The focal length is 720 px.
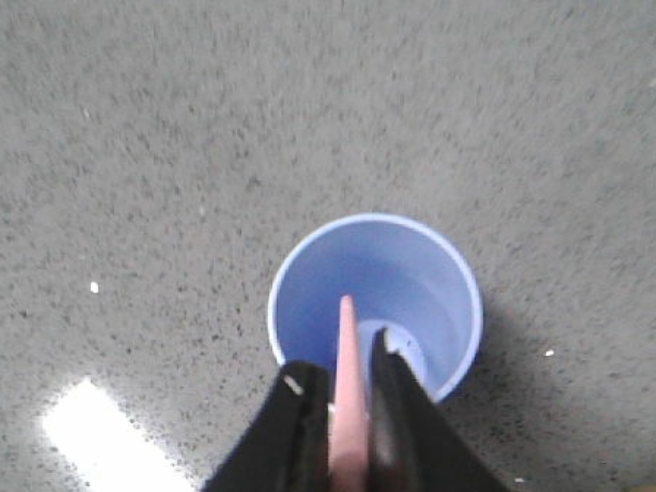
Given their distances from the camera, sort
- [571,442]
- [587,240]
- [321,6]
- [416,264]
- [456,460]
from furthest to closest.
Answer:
[321,6], [587,240], [571,442], [416,264], [456,460]

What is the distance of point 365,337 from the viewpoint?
0.358 metres

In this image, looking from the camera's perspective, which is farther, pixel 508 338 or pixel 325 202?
pixel 325 202

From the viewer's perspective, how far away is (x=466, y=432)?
35.0 cm

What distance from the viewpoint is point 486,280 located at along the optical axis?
378 millimetres

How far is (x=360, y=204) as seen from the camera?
1.306 ft

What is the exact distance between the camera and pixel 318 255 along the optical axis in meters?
0.286

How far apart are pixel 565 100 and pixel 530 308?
129 millimetres

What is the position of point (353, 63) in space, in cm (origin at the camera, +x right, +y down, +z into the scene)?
(1.6, -11.1, 43.3)

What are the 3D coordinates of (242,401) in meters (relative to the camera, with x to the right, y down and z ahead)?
(-0.042, 0.077, 0.362)

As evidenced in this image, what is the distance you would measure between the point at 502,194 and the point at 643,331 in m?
0.099

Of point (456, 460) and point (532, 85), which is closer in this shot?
point (456, 460)

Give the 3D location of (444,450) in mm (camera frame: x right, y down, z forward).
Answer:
(14, 24, 87)

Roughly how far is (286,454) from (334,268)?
217 mm

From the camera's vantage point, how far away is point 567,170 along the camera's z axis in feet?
1.308

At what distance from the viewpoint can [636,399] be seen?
1.150ft

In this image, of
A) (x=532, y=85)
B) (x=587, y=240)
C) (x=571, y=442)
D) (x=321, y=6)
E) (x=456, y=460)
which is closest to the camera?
(x=456, y=460)

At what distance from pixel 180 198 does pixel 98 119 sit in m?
0.075

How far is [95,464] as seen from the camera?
0.356 metres

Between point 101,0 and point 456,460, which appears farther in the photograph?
point 101,0

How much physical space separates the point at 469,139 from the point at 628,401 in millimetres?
161

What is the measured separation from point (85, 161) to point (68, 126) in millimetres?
27

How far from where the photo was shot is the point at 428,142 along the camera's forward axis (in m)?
0.410
